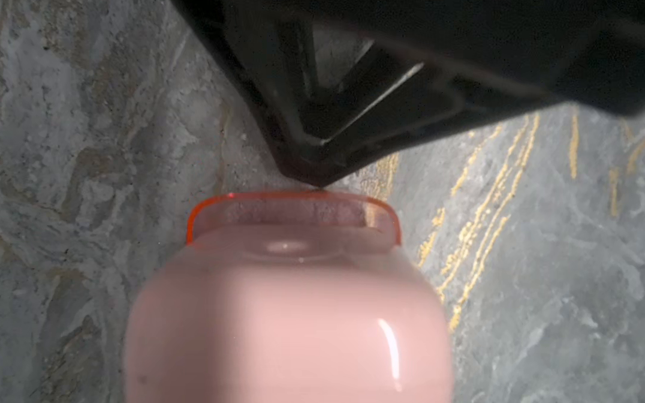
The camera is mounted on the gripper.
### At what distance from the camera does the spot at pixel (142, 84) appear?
It's 12.1 cm away.

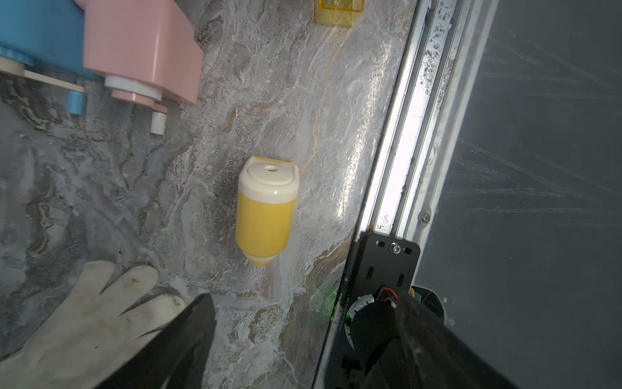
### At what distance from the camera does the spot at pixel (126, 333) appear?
It's 24.0 cm away.

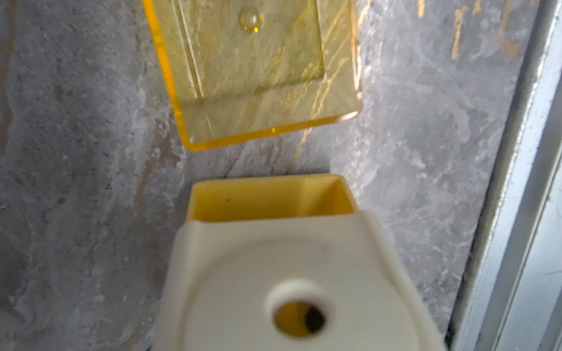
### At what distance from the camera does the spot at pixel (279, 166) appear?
It's 12.3 cm away.

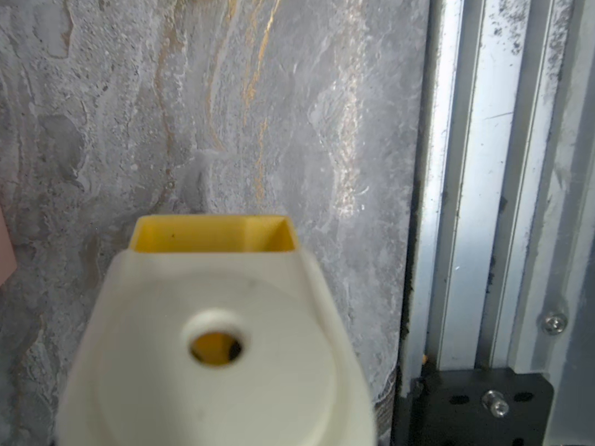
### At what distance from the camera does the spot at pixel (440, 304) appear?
It's 23.2 cm away.

